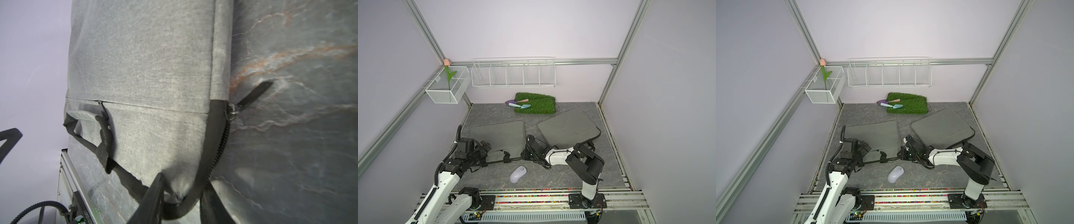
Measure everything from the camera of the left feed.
1. If the end effector should aim straight at the black zipper at (221,147), what in-plane move is needed?
Move 3.1 centimetres to the right and 2.3 centimetres up.
2. If the end effector should aim straight at the grey laptop bag at (145,77), what in-plane move is needed?
Move 2.8 centimetres to the left and 6.4 centimetres up.
3. How far must the jaws travel forward to reach the level of the black zipper at (221,147)?
1.0 centimetres from the fingertips.
4. Is the gripper going to be short of the grey laptop bag at (145,77) even after moving 6.6 centimetres in the direction it points?
No.
